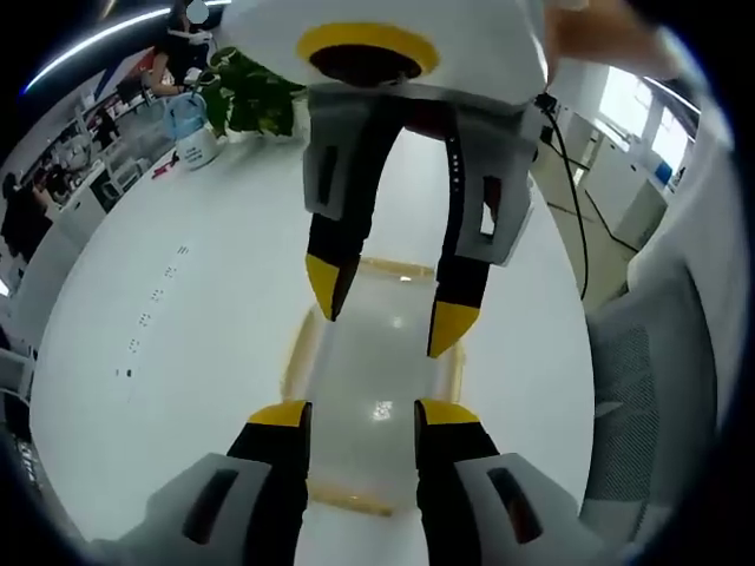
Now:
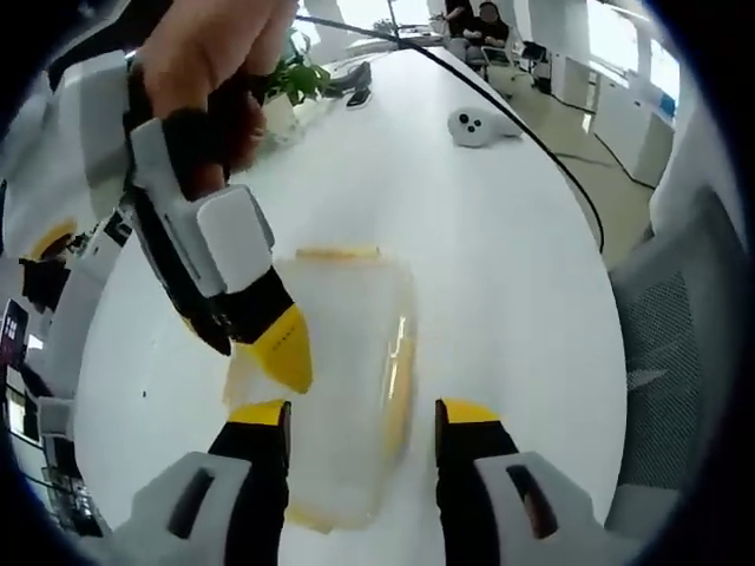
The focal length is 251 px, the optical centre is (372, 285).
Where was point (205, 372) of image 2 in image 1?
[215, 359]
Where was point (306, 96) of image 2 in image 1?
hidden
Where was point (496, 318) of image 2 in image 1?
[502, 339]
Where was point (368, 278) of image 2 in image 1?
[399, 291]
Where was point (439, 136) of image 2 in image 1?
hidden
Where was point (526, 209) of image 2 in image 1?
[529, 254]
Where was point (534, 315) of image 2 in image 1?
[530, 340]
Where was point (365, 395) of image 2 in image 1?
[395, 394]
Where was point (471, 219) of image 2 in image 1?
hidden
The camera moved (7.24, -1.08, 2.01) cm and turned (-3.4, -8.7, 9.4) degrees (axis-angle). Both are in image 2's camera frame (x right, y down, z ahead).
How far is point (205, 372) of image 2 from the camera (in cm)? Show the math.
In image 1: (215, 359)
Lens distortion: too large to triangulate
Depth ≈ 22.8 cm
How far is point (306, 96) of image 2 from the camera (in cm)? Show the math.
In image 1: hidden, so can't triangulate
Depth ≈ 41.7 cm
